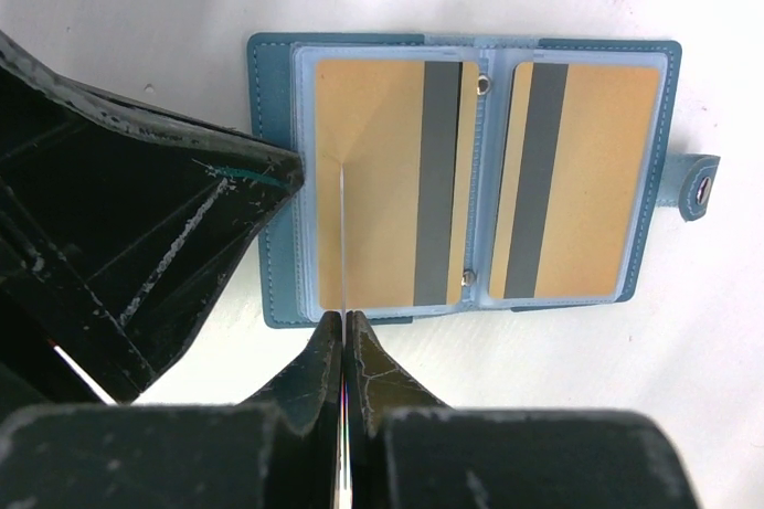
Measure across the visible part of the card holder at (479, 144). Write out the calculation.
Real span ≈ 9.9 cm
Edge pixels: (479, 38), (491, 308)
Span in the image = √((491 - 479)² + (308 - 38)²) = 270 px
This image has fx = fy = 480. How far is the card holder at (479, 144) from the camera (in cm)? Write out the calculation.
Depth = focal length · real span / span in the image = 480 · 9.9 / 270 = 17.6 cm
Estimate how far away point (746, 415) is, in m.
0.25
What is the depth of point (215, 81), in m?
0.15
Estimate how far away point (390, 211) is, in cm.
16.8
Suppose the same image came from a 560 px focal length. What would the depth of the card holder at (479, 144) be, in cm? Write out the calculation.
Depth = focal length · real span / span in the image = 560 · 9.9 / 270 = 20.5 cm
